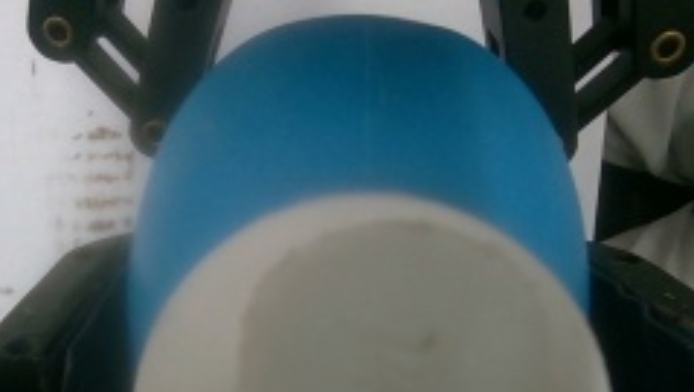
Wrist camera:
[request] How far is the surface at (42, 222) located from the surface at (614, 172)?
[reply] around 16.4in
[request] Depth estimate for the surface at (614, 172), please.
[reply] around 20.3in
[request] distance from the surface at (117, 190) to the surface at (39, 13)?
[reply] around 8.1in
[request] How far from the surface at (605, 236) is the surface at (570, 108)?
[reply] around 17.2in
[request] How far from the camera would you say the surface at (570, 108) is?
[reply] around 4.6in
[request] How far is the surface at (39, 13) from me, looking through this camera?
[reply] around 4.3in
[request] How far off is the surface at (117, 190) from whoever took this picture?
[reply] around 11.9in
